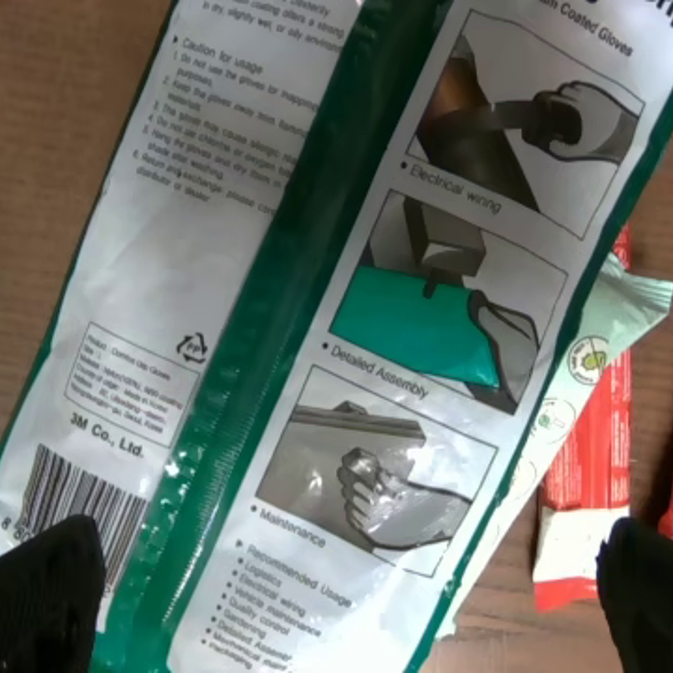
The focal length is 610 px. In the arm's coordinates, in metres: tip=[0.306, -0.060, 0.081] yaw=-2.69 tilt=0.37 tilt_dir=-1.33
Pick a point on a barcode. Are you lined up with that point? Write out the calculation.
Barcode: at (66, 492)
Where the gripper would land: (324, 454)
Offset right in the image ≈ -0.068 m
Offset up in the image ≈ -0.014 m
Image right, in the arm's axes = (cos(yaw), sin(yaw)) = (cos(-2.69), sin(-2.69)) = (-0.900, -0.436)
Image up, in the arm's axes = (-sin(yaw), cos(yaw)) = (0.436, -0.900)
Move = offset right × image right + offset up × image up = -0.068 × (-0.900, -0.436) + (-0.014) × (0.436, -0.900) = (0.055, 0.042) m
Goal = tip + move = (0.306, -0.060) + (0.055, 0.042) = (0.361, -0.018) m
Length of the move = √(0.055² + 0.042²) = 0.069 m
Lined up (within 0.02 m)? 0.069 ≥ 0.02, so no
